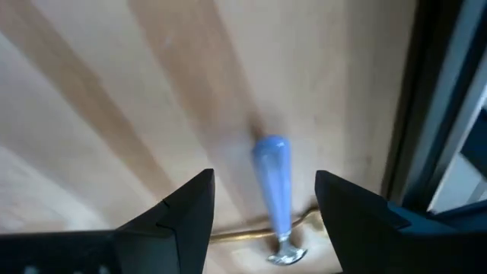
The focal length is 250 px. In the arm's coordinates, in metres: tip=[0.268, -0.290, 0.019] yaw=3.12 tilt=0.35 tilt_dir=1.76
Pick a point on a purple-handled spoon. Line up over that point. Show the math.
Purple-handled spoon: pixel (272, 179)
Where the gripper would land: (265, 143)
Error right in the image: about 0.006 m
Error up in the image: about -0.026 m
Image right, in the arm's axes = (cos(yaw), sin(yaw)) = (cos(3.12), sin(3.12)) = (-1.000, 0.022)
Image up, in the arm's axes = (-sin(yaw), cos(yaw)) = (-0.022, -1.000)
Move = error right * image right + error up * image up = 0.006 * (-1.000, 0.022) + (-0.026) * (-0.022, -1.000) = (-0.005, 0.026) m
New position = tip + move = (0.268, -0.290) + (-0.005, 0.026) = (0.263, -0.264) m
Length of the move = sqrt((-0.005)^2 + 0.026^2) = 0.026 m
Lined up before the move (within 0.02 m)? 0.026 >= 0.02, so no
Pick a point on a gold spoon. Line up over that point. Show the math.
Gold spoon: pixel (240, 235)
Where the gripper would land: (265, 143)
Error right in the image: about -0.015 m
Error up in the image: about -0.108 m
Image right, in the arm's axes = (cos(yaw), sin(yaw)) = (cos(3.12), sin(3.12)) = (-1.000, 0.022)
Image up, in the arm's axes = (-sin(yaw), cos(yaw)) = (-0.022, -1.000)
Move = error right * image right + error up * image up = -0.015 * (-1.000, 0.022) + (-0.108) * (-0.022, -1.000) = (0.017, 0.108) m
New position = tip + move = (0.268, -0.290) + (0.017, 0.108) = (0.285, -0.182) m
Length of the move = sqrt(0.017^2 + 0.108^2) = 0.109 m
Lined up before the move (within 0.02 m)? 0.109 >= 0.02, so no
